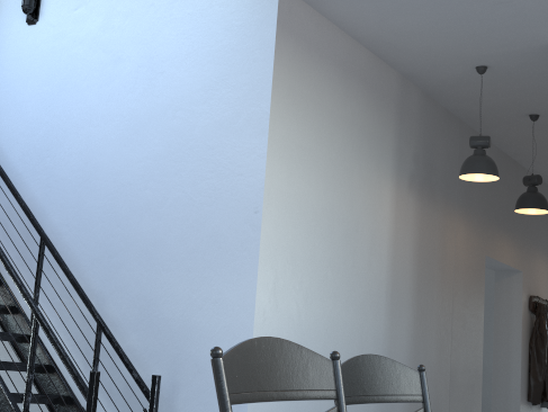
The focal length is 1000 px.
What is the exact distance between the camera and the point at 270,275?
6.09 m

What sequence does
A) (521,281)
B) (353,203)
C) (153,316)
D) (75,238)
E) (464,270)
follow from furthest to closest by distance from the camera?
(521,281), (464,270), (353,203), (75,238), (153,316)

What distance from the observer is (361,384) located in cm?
212

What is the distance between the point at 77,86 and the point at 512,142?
477 centimetres

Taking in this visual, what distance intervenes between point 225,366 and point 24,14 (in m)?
6.36

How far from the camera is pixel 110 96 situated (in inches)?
267

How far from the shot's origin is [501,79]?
26.0ft

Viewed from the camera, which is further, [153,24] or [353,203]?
[353,203]

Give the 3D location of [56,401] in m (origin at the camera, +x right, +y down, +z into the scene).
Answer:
(-1.32, 1.18, 6.06)

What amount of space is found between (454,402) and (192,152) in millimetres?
3827

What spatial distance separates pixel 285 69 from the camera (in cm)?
630

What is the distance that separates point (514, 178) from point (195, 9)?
205 inches

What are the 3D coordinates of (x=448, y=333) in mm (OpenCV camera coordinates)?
(1502, 1097, 8766)

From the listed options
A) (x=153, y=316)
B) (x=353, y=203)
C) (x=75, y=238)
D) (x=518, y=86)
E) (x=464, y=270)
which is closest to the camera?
(x=153, y=316)

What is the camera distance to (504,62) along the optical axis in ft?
24.6

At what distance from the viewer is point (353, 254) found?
7.13 m

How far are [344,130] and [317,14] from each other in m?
0.85

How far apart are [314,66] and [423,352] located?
2.81 m

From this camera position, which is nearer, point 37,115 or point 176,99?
point 176,99

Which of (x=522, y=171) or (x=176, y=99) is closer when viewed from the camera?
(x=176, y=99)

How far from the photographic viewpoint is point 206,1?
652 cm

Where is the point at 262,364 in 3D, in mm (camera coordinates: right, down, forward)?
(-19, 251, 1607)

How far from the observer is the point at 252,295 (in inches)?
234
